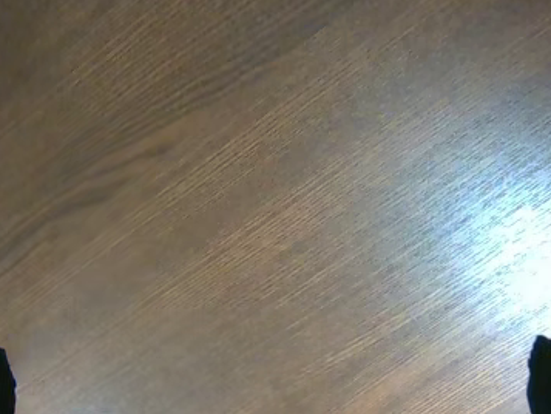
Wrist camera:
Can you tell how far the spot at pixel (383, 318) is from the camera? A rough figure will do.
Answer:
14 in
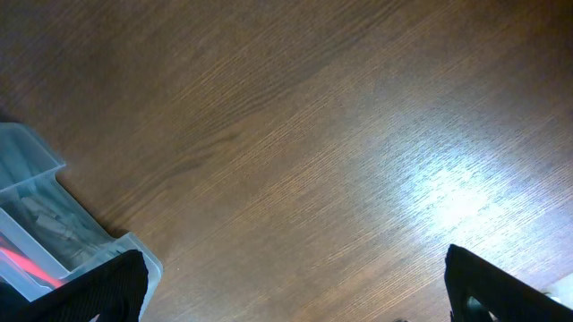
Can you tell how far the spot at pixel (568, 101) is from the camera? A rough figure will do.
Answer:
12 in
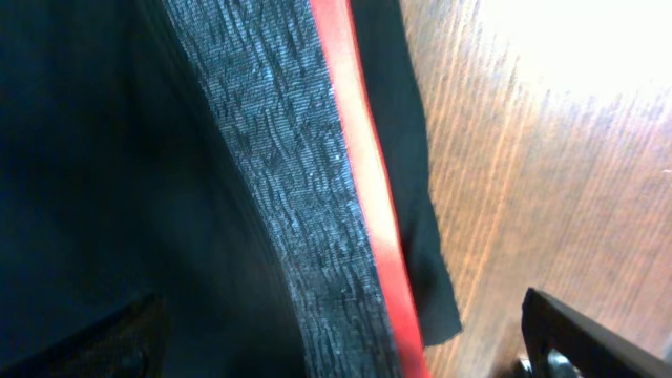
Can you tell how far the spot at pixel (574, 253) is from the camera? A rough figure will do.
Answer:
6 in
